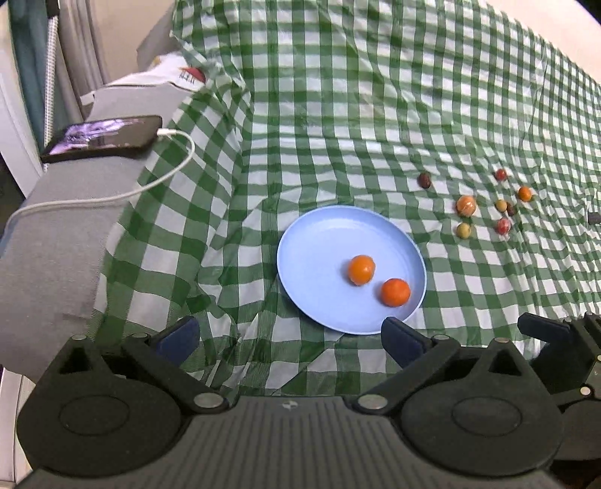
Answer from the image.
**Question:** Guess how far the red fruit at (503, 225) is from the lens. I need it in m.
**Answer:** 0.419 metres from the camera.

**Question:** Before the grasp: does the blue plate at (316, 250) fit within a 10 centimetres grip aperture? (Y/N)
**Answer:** N

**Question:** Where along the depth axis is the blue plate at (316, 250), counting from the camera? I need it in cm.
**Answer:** About 37.8 centimetres from the camera.

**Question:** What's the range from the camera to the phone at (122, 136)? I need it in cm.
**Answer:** That's 26.0 centimetres.

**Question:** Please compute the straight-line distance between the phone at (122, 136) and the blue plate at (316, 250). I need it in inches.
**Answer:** About 11.4 inches.

